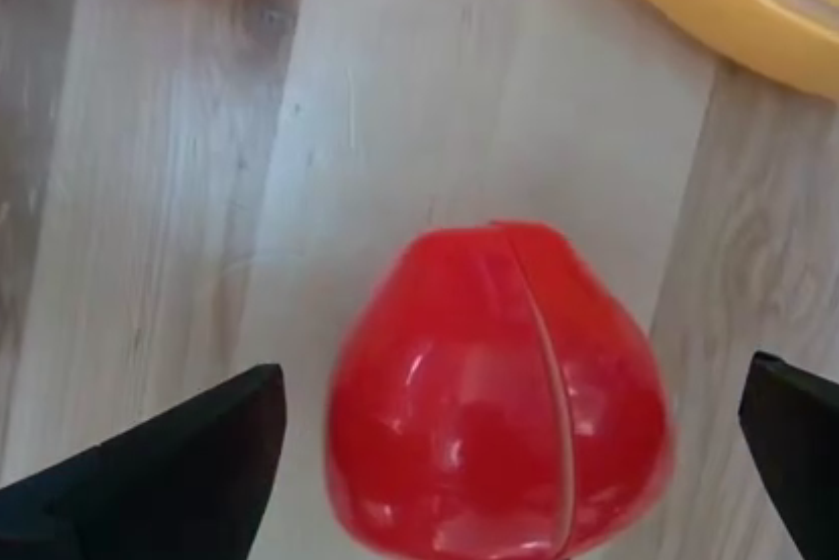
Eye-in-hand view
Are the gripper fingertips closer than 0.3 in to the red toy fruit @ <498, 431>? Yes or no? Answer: No
